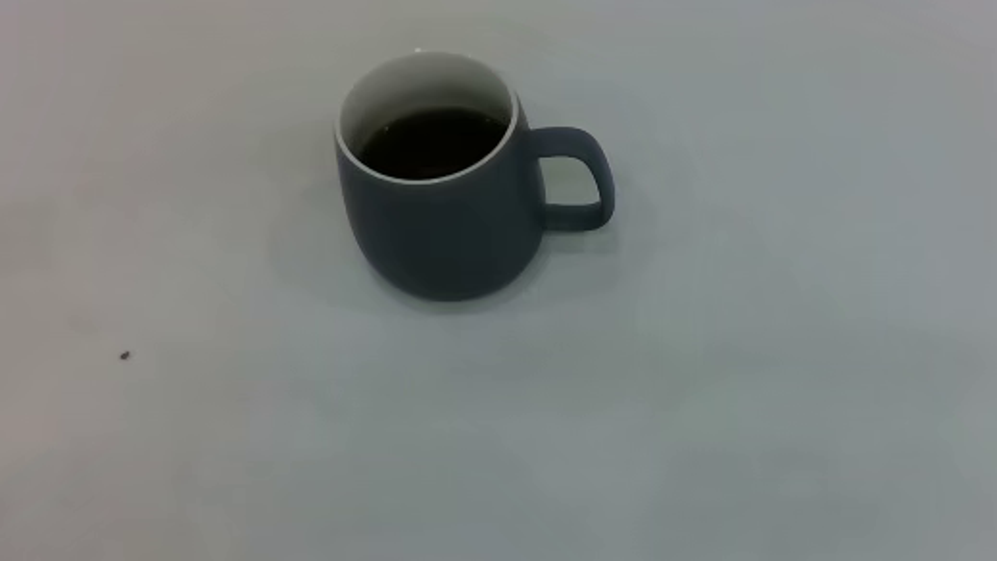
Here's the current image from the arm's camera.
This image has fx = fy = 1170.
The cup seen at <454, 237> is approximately 9.5 cm in width.
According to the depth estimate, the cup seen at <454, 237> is 52.7 cm from the camera.
